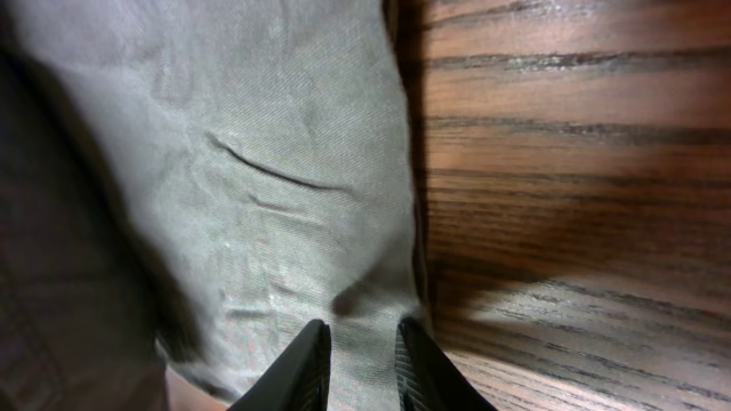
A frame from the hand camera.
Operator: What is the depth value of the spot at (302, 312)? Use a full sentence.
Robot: Along the camera's viewing axis, the spot at (302, 312) is 11.5 centimeters out.
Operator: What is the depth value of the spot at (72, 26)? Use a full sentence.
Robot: Along the camera's viewing axis, the spot at (72, 26) is 11.2 centimeters out.
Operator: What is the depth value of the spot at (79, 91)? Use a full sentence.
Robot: Along the camera's viewing axis, the spot at (79, 91) is 12.8 centimeters out.
